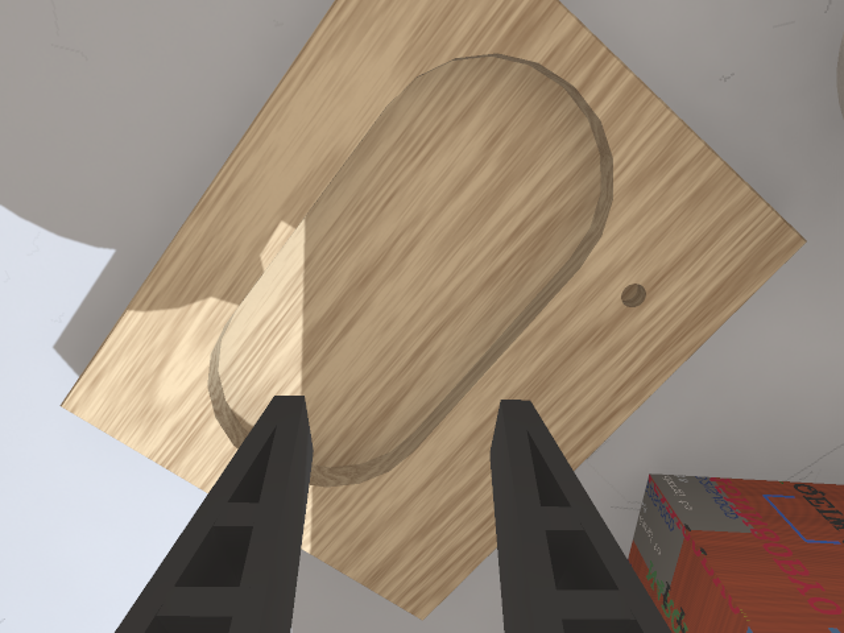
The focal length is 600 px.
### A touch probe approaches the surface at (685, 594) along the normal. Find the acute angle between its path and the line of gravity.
90 degrees

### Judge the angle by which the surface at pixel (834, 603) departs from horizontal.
90 degrees

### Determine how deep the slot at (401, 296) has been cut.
0.8 centimetres

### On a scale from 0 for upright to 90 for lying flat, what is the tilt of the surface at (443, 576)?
90 degrees

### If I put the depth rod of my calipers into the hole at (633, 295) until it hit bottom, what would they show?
0.5 centimetres

